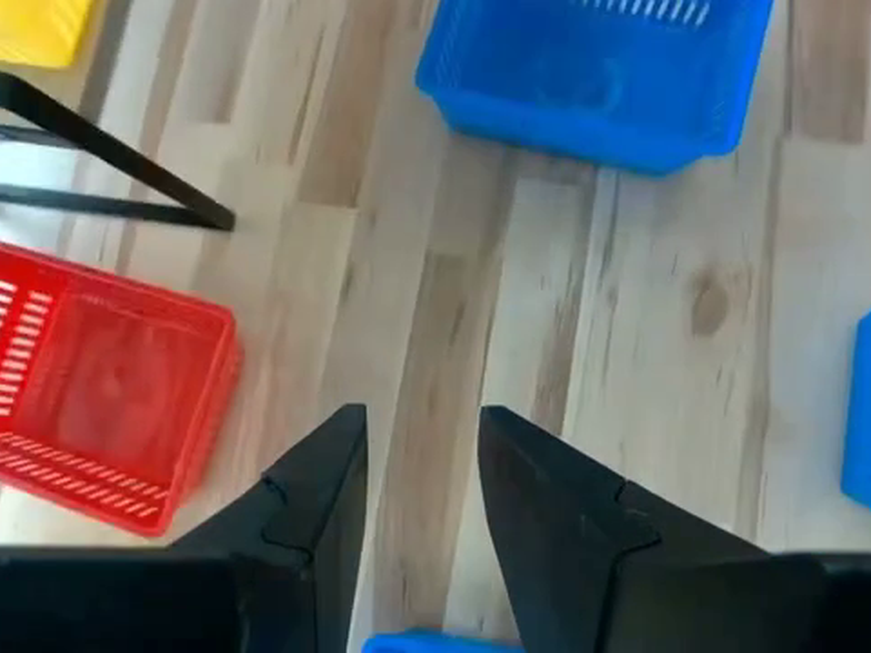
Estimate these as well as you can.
Is the red basket at x=77, y=390 located at the right of the gripper, in this picture? (Y/N) -> N
Suppose you drive the end effector forward by 0.09 m. Would you still come up short of the red basket at x=77, y=390? (Y/N) -> Y
